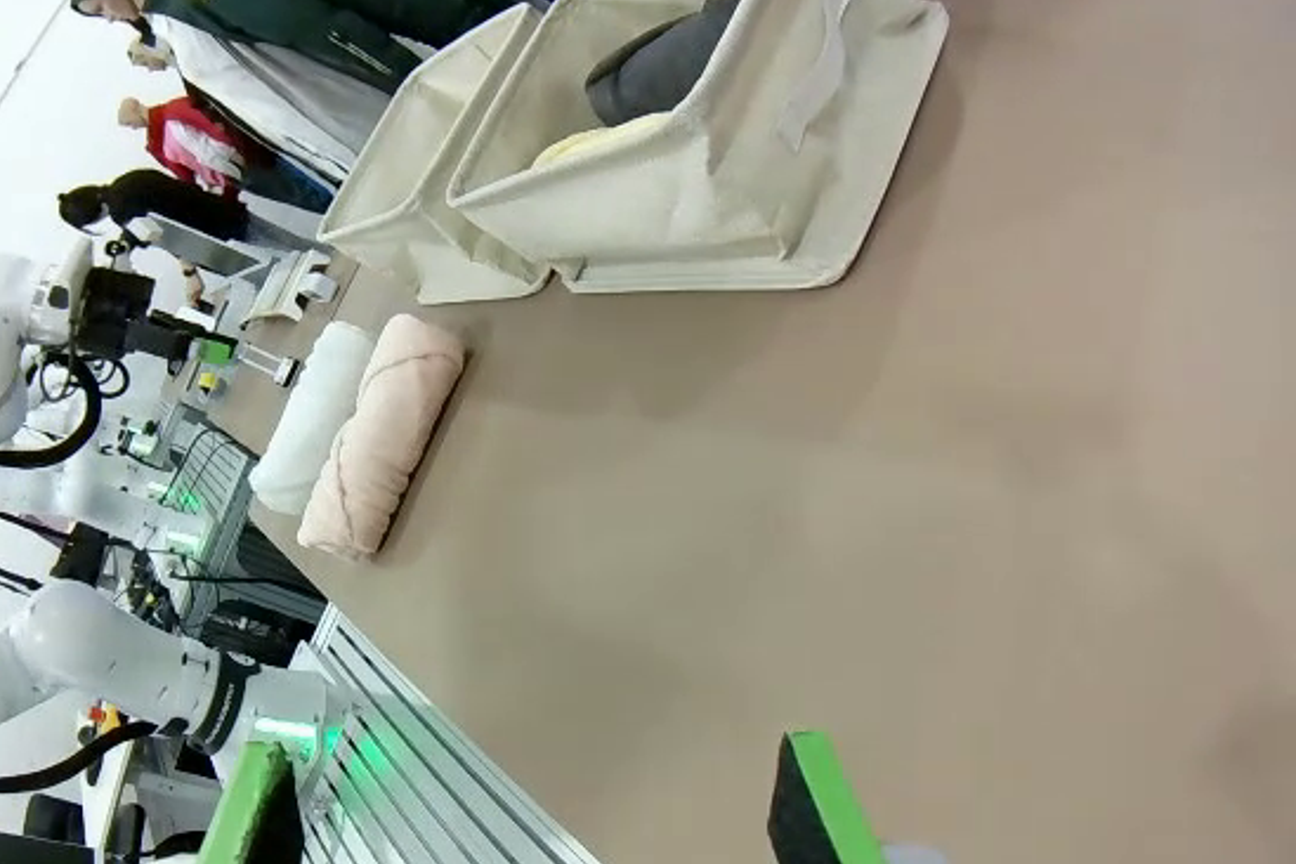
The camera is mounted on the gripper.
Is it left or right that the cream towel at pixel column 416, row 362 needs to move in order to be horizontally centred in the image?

Right.

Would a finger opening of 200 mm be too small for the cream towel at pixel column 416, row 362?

No.

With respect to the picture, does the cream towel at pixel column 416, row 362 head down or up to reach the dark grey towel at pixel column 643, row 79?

Up.

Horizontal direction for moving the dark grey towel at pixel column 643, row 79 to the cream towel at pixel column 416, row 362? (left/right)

Left.

